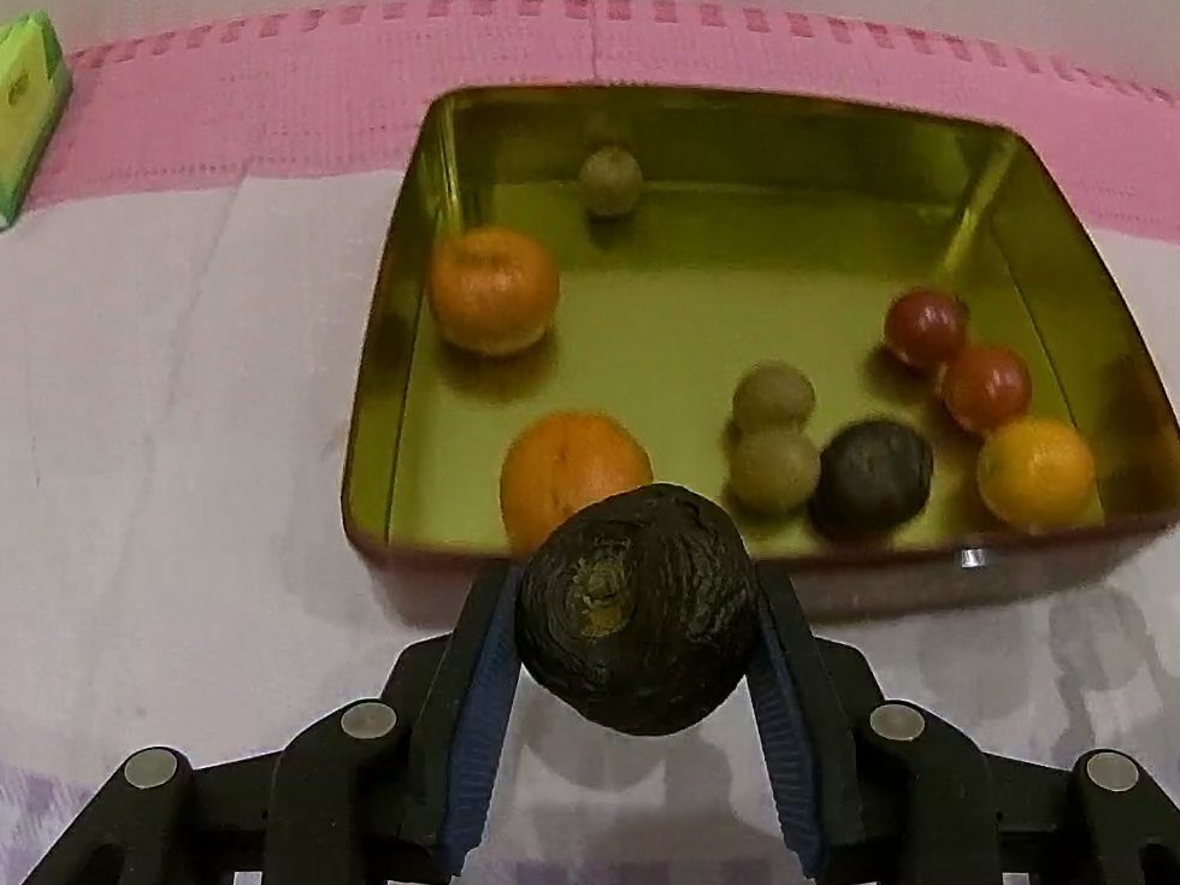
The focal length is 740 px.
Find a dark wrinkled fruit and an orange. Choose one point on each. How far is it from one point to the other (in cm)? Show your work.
Dark wrinkled fruit: pixel (641, 595), depth ≈ 10.2 cm
Orange: pixel (567, 460), depth ≈ 18.8 cm
Gap in the image plane ≈ 2.0 cm
Depth gap = 18.8 − 10.2 = 8.6 cm
Distance = √(gap in the image plane² + depth gap²) = √(2.0² + 8.6²) = 8.8 cm
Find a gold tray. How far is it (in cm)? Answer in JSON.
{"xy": [782, 220], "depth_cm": 29.6}
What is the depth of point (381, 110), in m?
0.323
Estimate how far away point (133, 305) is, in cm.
24.8
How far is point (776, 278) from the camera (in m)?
0.277
